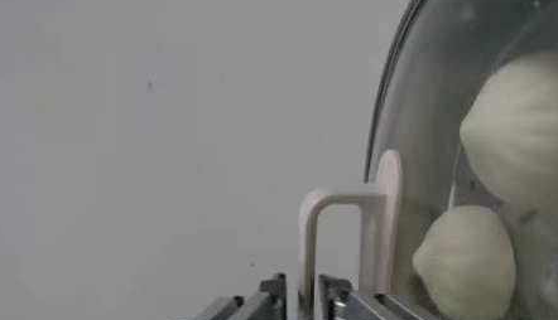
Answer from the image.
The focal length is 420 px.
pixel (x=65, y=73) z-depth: 0.535 m
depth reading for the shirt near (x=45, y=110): no shirt in view
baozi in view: yes
